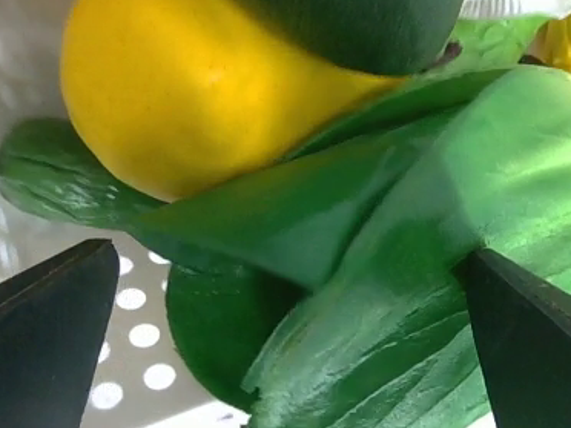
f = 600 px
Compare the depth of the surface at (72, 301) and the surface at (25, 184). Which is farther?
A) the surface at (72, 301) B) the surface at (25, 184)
B) the surface at (25, 184)
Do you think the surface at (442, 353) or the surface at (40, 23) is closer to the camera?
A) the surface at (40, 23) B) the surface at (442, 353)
B) the surface at (442, 353)
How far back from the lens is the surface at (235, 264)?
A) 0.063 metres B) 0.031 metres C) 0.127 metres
C) 0.127 metres
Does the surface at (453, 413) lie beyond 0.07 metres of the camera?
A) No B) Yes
B) Yes
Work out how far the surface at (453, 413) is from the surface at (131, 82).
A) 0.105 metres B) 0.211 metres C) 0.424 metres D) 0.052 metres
A) 0.105 metres
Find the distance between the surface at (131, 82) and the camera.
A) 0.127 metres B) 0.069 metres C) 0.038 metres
A) 0.127 metres
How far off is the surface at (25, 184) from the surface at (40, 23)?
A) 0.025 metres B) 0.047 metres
B) 0.047 metres
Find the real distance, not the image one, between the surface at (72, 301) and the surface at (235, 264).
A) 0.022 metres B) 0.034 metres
B) 0.034 metres
